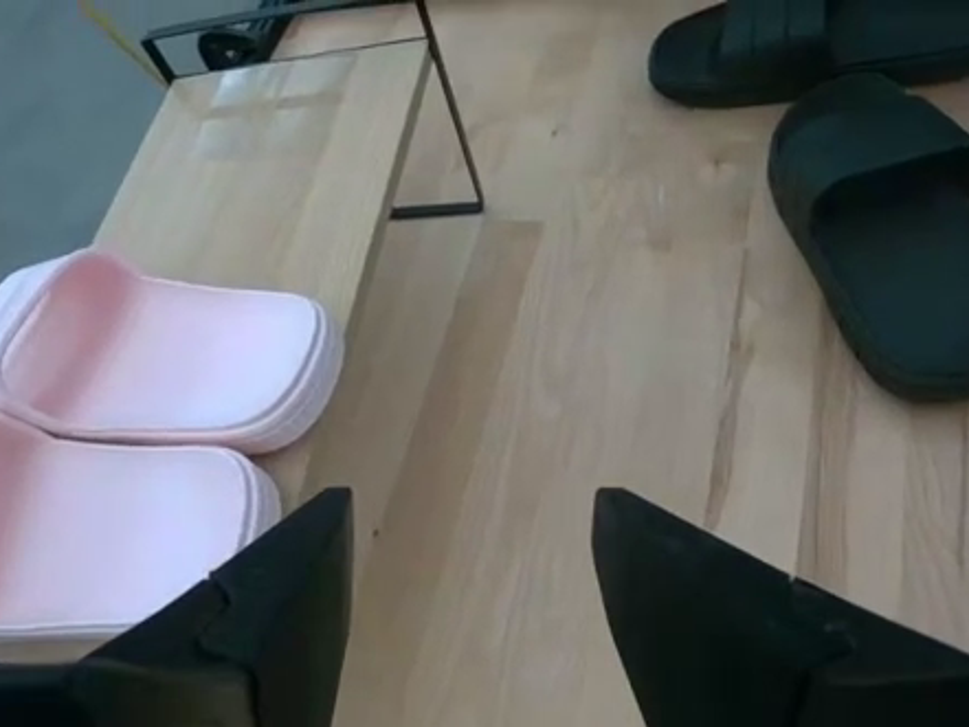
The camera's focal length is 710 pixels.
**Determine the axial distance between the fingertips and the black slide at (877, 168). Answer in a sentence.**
Depth-wise, along the approach, the black slide at (877, 168) lies in front of the fingers by 32.9 cm.

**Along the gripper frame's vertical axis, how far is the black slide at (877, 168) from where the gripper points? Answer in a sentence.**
The up/down offset of the black slide at (877, 168) from the tool axis, in the end effector's frame, is 4.4 cm up.

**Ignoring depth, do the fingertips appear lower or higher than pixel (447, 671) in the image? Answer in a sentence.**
The fingertips are higher in the image.

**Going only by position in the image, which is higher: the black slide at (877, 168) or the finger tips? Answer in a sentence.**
The black slide at (877, 168) is higher in the image.

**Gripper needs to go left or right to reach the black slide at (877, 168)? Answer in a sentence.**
Aligning the TCP with the black slide at (877, 168) requires a shift to the right.

